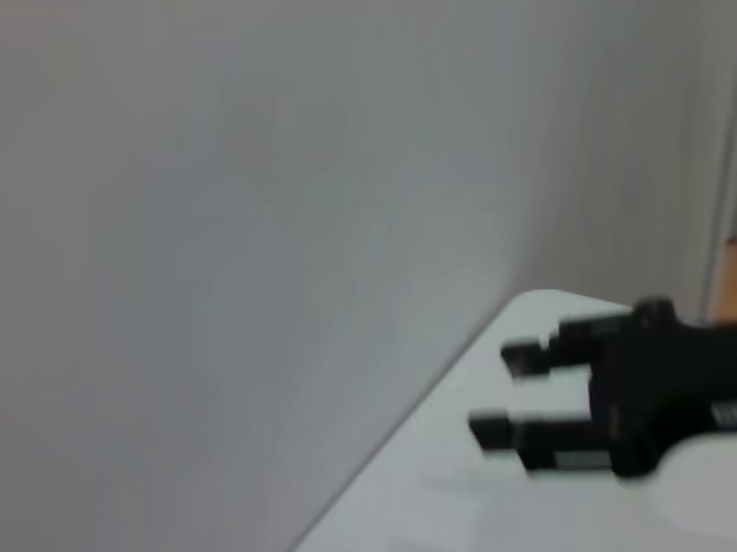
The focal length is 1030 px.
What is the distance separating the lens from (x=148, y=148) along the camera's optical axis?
0.340 m

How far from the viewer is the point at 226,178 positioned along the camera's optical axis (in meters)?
0.380

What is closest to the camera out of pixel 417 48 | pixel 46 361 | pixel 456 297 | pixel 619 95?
pixel 46 361

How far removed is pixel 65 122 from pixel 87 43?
0.025 m

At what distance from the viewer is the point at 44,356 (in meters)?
0.327

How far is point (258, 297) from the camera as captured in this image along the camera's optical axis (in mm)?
421

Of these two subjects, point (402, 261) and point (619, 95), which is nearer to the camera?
point (402, 261)

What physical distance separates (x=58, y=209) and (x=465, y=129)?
27.7 centimetres

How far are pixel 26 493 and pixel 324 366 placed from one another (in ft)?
0.578

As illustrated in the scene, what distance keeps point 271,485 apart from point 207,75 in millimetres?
206

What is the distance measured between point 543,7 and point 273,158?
0.255m

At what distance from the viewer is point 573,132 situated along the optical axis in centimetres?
69.2

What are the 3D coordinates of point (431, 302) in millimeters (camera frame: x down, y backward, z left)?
(14, -569, -34)

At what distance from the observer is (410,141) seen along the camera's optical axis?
0.493 meters

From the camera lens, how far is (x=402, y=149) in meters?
0.489

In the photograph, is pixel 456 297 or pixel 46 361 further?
pixel 456 297

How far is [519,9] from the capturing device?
1.846ft

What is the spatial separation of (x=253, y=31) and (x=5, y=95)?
11.0 centimetres

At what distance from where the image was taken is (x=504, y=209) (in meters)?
0.622

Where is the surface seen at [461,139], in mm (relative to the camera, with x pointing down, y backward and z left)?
(-71, -542, -49)

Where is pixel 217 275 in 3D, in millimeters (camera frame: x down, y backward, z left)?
(0, -393, 58)

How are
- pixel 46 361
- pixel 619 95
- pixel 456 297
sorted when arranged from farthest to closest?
pixel 619 95
pixel 456 297
pixel 46 361

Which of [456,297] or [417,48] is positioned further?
[456,297]
